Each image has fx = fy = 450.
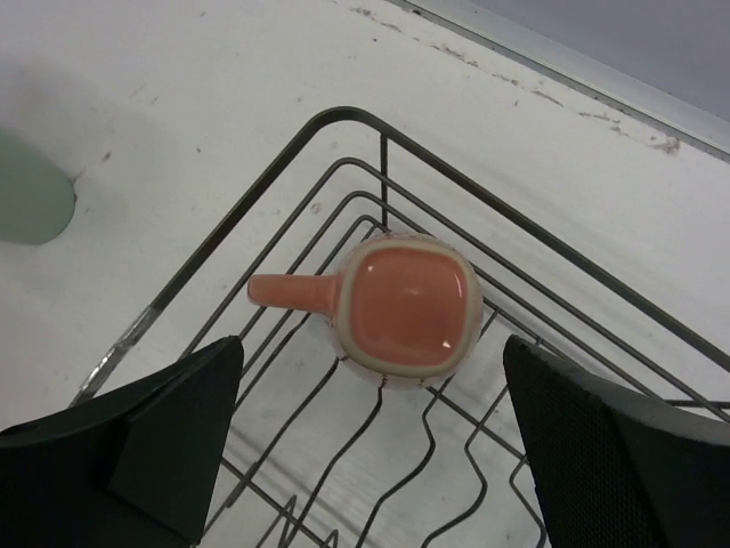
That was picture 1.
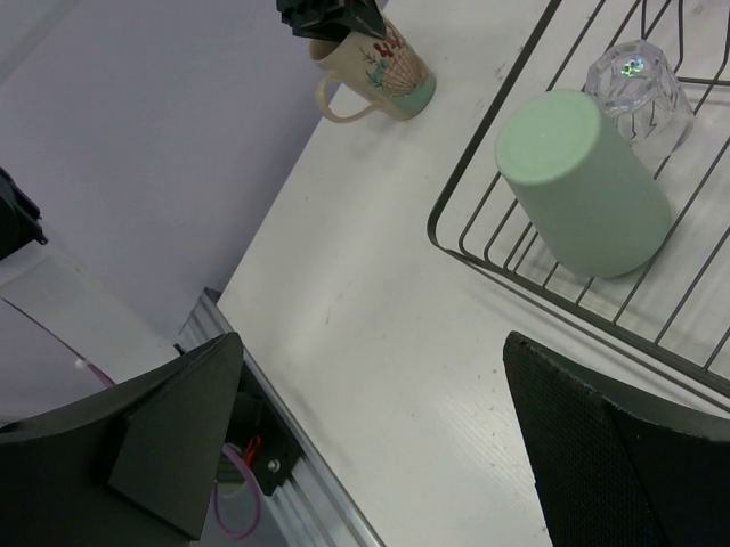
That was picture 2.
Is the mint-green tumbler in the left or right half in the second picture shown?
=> Right
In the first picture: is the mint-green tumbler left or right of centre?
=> Left
